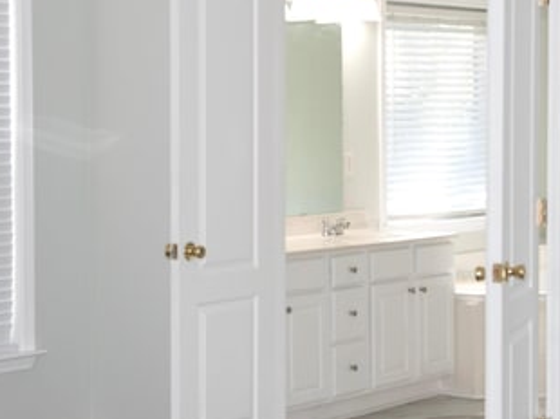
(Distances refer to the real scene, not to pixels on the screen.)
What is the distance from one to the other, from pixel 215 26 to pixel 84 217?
128cm

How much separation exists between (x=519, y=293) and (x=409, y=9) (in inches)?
127

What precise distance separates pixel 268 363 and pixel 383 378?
1461 millimetres

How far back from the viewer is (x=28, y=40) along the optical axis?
5549 mm

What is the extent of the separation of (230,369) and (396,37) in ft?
9.11

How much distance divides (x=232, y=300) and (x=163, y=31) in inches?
48.0

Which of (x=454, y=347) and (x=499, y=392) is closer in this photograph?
(x=499, y=392)

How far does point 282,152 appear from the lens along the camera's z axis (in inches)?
210

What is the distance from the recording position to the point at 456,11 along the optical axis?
24.9 ft

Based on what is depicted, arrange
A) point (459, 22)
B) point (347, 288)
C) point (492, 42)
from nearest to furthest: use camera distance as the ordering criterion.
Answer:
point (492, 42) → point (347, 288) → point (459, 22)

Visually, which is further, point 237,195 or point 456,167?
point 456,167

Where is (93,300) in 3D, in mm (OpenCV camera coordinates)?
(-811, 395, 5866)

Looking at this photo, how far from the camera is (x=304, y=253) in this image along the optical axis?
6130mm

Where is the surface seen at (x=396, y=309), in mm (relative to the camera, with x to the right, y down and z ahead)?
(575, 495, 6679)

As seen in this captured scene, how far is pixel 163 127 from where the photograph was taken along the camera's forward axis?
5.60m

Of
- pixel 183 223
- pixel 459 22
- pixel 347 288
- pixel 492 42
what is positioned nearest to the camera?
pixel 492 42

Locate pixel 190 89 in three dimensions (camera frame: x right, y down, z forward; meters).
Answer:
(-0.32, -0.43, 4.87)

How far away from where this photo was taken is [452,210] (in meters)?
7.68

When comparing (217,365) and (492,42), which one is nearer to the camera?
(492,42)

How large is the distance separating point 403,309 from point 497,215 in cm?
268

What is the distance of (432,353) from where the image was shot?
692 centimetres

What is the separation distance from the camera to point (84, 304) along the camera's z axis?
19.2 feet

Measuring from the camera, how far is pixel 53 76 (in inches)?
223
